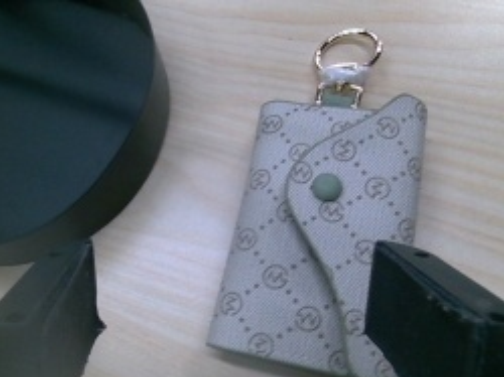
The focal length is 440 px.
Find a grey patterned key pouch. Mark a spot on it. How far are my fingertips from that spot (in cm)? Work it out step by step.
Where the fingertips would meet: pixel (227, 267), depth ≈ 11.2 cm
Grey patterned key pouch: pixel (331, 192), depth ≈ 15.2 cm
Forward = object depth - fingertip depth = 15.2 - 11.2 = 4.0 cm
Right of the fingertips ≈ 3.9 cm
Down from the fingertips ≈ -2.4 cm
Distance = sqrt(forward^2 + right^2 + down^2) = sqrt(4.0^2 + 3.9^2 + (-2.4)^2) = 6.1 cm
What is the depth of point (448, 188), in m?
0.174
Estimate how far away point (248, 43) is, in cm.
21.0
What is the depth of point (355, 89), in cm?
18.5
